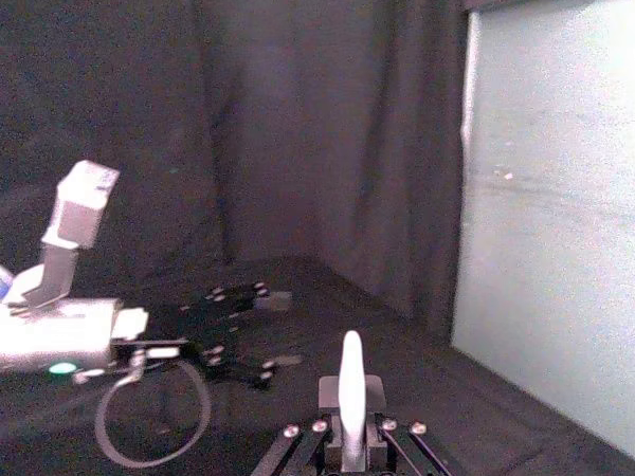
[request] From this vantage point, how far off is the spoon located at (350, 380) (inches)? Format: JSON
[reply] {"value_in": 6}
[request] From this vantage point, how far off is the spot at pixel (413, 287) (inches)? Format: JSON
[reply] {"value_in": 36}
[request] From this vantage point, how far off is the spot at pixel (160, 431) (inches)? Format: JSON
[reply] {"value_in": 16}
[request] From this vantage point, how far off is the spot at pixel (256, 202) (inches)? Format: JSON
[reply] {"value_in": 32}
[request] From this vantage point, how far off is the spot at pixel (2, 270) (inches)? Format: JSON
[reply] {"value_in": 14}
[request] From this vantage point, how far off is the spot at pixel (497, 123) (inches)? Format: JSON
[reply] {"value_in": 31}
